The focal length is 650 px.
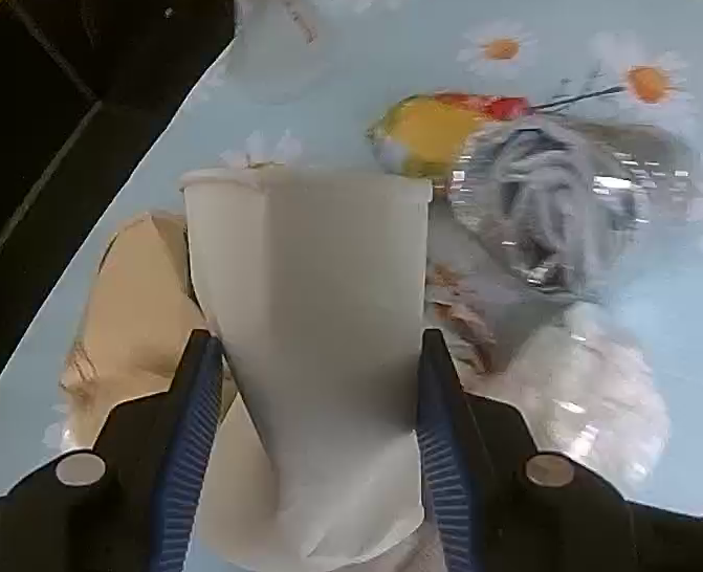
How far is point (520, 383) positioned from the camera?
0.579 feet

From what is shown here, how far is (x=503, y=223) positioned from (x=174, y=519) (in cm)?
12.3

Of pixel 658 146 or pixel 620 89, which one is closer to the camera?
pixel 658 146

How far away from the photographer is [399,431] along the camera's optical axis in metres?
0.120

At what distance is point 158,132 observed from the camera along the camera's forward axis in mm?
655

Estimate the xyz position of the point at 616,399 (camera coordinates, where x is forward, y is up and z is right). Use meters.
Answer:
(0.168, -0.033, 0.074)

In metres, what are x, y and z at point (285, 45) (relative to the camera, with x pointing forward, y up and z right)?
(0.306, 0.120, -0.033)

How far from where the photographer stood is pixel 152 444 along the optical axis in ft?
0.281

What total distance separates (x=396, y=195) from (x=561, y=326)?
0.098m

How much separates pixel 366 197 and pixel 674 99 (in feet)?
0.674

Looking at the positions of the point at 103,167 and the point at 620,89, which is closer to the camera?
the point at 620,89

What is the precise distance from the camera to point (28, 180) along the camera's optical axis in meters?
0.676

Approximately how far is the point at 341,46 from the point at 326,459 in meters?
0.269

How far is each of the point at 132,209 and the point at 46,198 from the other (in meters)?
0.423

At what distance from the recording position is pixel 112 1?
0.481 m

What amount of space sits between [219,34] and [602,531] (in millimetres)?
454

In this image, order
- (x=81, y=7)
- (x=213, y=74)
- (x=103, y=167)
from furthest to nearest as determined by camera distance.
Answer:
(x=103, y=167)
(x=81, y=7)
(x=213, y=74)

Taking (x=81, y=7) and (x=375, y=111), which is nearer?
(x=375, y=111)

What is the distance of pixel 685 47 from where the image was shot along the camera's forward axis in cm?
25.3

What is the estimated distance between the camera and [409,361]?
0.115 metres

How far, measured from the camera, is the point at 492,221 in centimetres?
17.5

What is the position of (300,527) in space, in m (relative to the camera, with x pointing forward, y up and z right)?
(0.121, -0.048, -0.009)

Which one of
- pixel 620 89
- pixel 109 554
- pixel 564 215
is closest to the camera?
pixel 109 554
